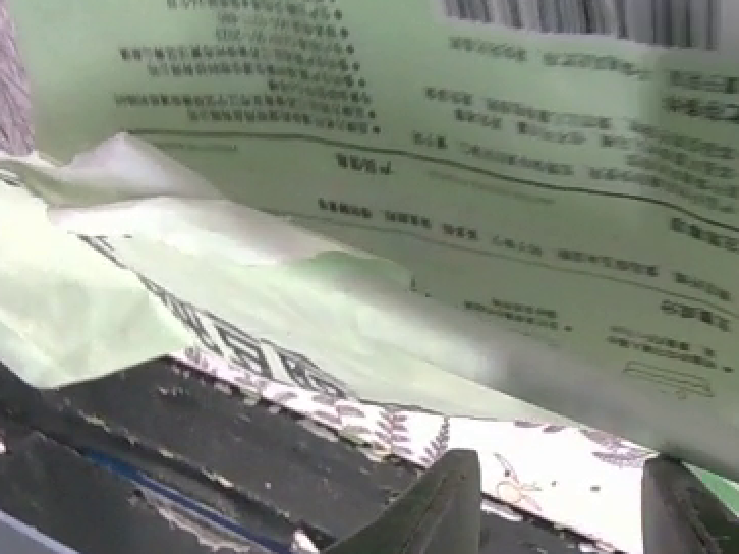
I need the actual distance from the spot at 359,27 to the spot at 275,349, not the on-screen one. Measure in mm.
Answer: 77mm
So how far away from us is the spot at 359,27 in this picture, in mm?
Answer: 209mm
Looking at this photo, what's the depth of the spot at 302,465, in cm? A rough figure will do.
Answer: 32cm
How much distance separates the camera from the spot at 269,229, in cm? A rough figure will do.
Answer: 16cm
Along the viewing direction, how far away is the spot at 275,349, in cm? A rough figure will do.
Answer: 18cm
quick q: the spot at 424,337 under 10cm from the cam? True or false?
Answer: False
